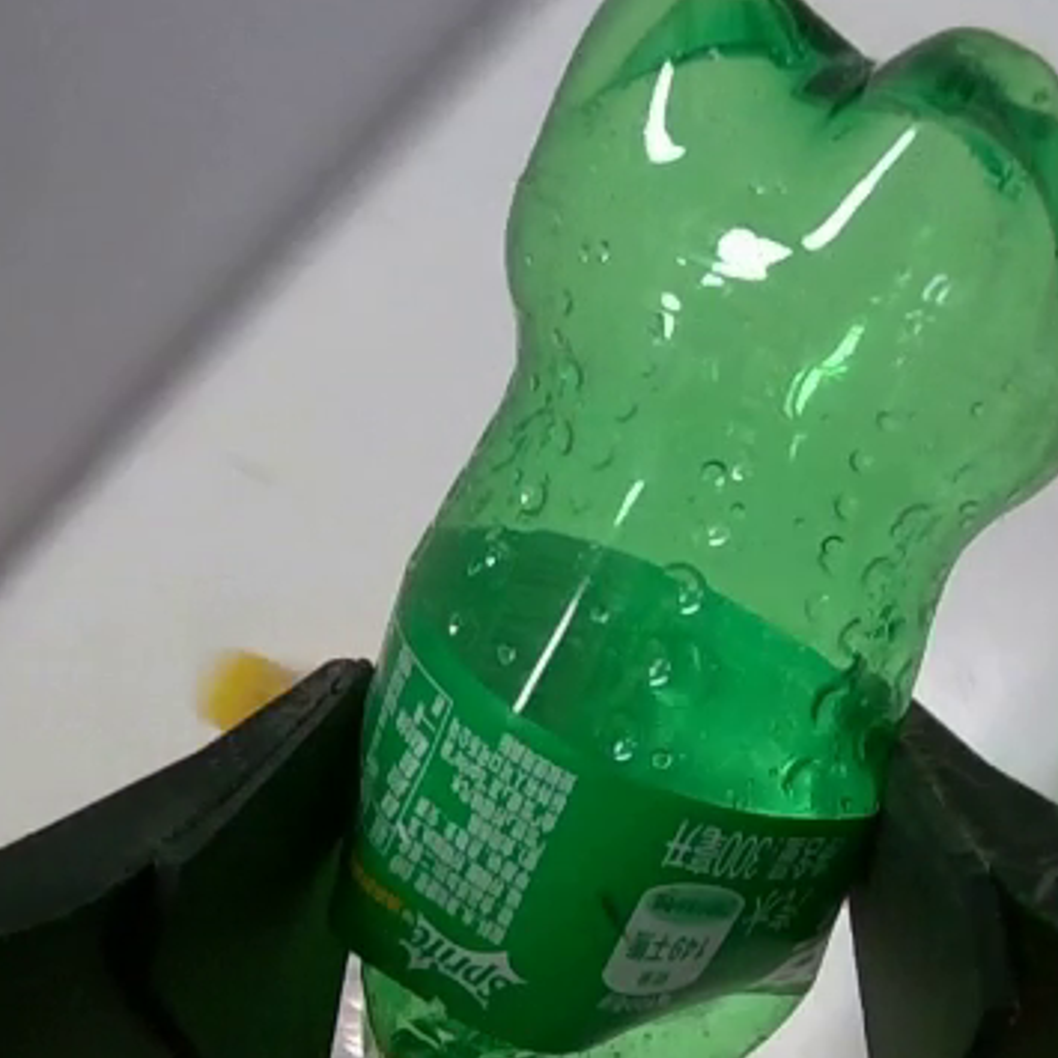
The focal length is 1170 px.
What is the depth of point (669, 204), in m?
0.107
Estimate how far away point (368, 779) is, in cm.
11.7
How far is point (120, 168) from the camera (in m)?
0.464
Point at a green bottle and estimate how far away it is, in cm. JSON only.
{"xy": [830, 284], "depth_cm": 10.4}
